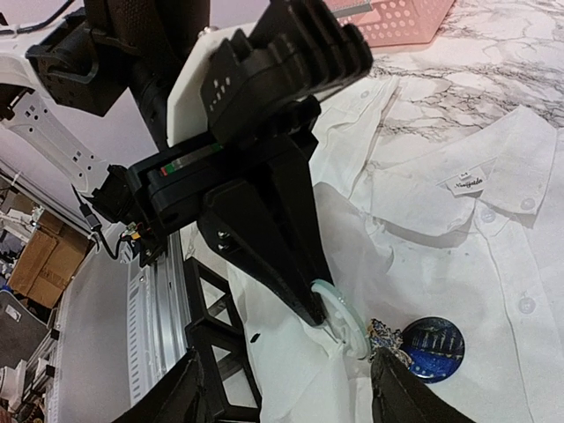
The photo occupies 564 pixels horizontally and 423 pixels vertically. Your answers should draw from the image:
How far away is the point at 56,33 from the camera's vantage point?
0.501 feet

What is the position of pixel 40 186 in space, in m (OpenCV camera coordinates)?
(-0.620, -0.060, 0.592)

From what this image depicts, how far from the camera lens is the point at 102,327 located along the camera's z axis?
0.463m

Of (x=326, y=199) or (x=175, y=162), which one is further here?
(x=326, y=199)

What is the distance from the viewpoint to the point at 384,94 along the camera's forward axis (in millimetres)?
315

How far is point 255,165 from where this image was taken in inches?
5.13

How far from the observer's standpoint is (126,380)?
0.341 m

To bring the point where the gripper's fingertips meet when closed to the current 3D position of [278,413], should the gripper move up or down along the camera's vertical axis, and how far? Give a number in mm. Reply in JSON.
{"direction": "down", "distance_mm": 65}

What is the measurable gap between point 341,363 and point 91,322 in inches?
23.22

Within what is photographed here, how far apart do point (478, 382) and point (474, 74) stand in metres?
0.302

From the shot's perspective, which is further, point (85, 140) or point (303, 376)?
point (85, 140)

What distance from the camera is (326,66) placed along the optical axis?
0.059 meters

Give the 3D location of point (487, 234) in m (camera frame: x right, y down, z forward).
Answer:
(0.143, 0.017, 0.177)

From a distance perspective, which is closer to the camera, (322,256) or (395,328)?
(322,256)

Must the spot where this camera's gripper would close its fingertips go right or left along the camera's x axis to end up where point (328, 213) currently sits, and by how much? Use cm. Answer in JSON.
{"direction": "right", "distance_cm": 2.9}

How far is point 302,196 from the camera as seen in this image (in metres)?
0.136

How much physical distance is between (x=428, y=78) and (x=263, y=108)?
32.4cm

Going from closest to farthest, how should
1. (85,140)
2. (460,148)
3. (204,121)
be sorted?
(204,121) → (460,148) → (85,140)

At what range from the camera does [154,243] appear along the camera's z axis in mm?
474

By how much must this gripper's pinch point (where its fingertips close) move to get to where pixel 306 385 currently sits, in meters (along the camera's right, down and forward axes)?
(0.011, 0.040, 0.046)

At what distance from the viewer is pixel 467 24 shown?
316 mm

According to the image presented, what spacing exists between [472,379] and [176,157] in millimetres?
200

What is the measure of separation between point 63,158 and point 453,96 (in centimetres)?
51.1

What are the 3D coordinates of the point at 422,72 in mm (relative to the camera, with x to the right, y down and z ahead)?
(171, -169, 316)

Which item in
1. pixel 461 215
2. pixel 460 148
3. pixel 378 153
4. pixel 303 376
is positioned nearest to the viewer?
pixel 303 376

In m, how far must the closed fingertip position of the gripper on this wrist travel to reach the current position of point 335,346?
0.043

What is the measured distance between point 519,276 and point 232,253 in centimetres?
18.0
